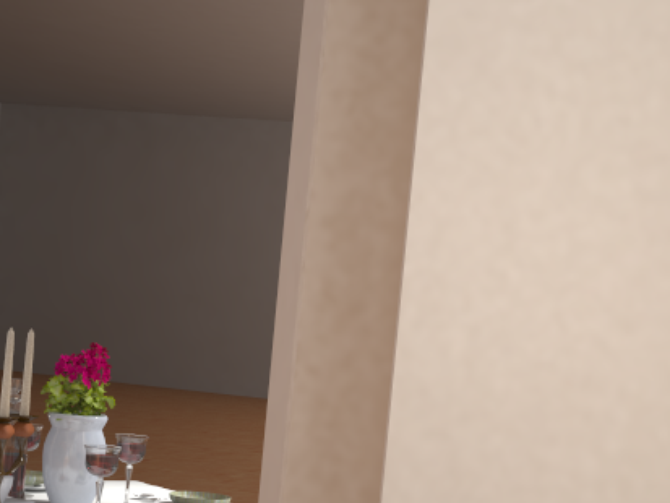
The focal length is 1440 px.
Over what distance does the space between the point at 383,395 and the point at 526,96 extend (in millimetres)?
275

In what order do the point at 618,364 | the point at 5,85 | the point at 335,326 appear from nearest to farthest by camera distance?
the point at 618,364
the point at 335,326
the point at 5,85

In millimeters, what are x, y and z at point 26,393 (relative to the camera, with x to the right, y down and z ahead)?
(-518, 242, 2472)

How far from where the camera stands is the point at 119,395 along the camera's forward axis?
18368mm

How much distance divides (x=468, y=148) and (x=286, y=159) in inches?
803

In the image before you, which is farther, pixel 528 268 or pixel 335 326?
pixel 335 326

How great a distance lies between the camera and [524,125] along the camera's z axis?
0.76m

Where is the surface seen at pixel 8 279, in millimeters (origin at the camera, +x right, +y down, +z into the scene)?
(-4896, 458, 22324)

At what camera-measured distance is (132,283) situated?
21713 mm

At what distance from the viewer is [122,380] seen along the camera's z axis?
21627 mm

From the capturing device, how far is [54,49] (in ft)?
57.1

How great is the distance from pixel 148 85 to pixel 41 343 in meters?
4.94

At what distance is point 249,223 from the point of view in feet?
69.6

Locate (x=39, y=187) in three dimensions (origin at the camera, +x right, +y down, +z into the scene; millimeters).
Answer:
(-4398, -926, 22285)

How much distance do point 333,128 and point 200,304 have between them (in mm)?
20473

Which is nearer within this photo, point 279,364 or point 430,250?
point 430,250

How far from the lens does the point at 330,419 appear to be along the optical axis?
97 cm

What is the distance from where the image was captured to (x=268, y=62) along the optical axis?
54.7ft

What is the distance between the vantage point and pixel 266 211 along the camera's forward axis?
21142mm

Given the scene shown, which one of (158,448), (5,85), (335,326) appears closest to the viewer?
(335,326)

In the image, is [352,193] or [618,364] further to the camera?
[352,193]

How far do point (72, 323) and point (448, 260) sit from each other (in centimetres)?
2158

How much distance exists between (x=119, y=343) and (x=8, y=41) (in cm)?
586
